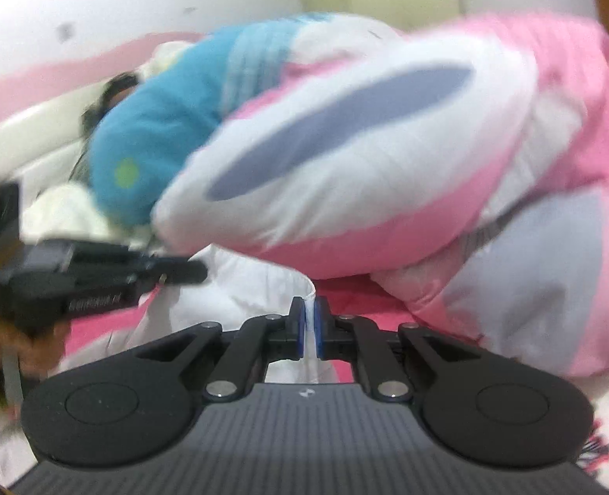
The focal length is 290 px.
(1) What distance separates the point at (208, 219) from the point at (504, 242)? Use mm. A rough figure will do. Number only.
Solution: 279
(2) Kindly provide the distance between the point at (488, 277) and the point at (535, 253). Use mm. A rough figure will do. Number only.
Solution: 47
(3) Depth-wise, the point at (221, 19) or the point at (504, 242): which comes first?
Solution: point at (504, 242)
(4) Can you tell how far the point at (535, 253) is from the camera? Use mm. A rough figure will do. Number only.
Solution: 179
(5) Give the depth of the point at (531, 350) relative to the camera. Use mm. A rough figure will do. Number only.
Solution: 181
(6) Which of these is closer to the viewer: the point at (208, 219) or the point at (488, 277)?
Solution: point at (488, 277)
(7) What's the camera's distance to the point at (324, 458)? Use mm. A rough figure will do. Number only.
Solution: 42
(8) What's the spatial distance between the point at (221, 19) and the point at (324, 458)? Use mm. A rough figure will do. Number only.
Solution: 1781
